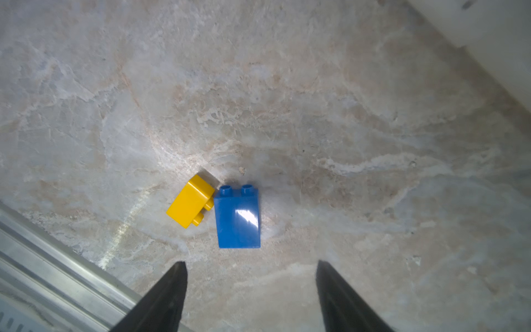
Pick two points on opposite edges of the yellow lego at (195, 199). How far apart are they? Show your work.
Actual size ≈ 3.4 cm
Endpoints: (178, 222), (208, 183)
Size in pixels = sqrt((208 - 178)^2 + (222 - 183)^2) = 49 px
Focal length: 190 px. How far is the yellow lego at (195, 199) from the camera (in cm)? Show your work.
Distance from the camera = focal length * actual size / size in pixels = 190 * 3.4 / 49 = 13.2 cm
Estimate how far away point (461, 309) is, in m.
0.153
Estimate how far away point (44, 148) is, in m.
0.149
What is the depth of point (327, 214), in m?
0.144
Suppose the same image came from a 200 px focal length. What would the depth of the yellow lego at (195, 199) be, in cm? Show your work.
Distance from the camera = focal length * actual size / size in pixels = 200 * 3.4 / 49 = 13.9 cm
